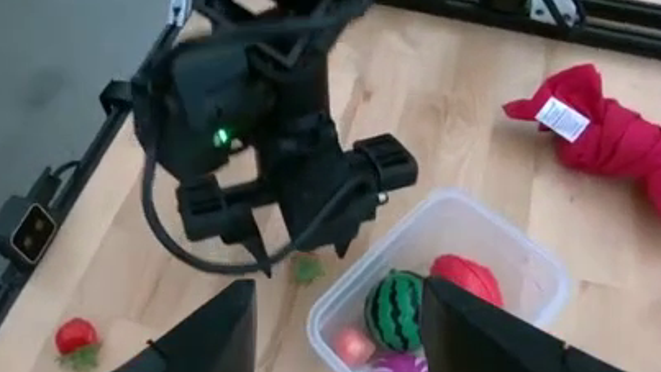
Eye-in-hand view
closer to viewer pixel (401, 236) vs pixel (376, 30):
Pixel (401, 236).
the green striped ball @ (397, 310) depth beyond pixel (192, 102):
0.117 m.
pixel (630, 74)-pixel (650, 205) closer to camera:
Pixel (650, 205).
measured depth of pixel (82, 204):
0.491 m.
estimated depth of pixel (366, 141):
0.431 m.
